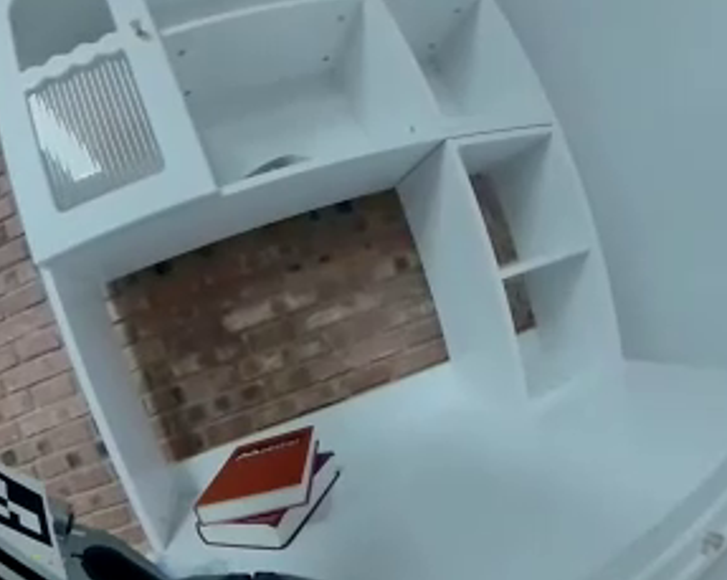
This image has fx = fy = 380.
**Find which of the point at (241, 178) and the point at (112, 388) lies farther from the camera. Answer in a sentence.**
I think the point at (241, 178).

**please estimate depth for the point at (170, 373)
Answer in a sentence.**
I'd estimate 76.1 cm.

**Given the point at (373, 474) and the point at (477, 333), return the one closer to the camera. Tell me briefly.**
The point at (373, 474), by the look of it.

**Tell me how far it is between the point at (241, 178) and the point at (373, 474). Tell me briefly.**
~64.6 cm

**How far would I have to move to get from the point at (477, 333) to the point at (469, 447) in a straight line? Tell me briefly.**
roughly 24.7 cm

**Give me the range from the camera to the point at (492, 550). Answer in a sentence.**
I'd estimate 34.6 cm.

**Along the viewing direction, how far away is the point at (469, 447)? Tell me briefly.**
60.5 cm, roughly.

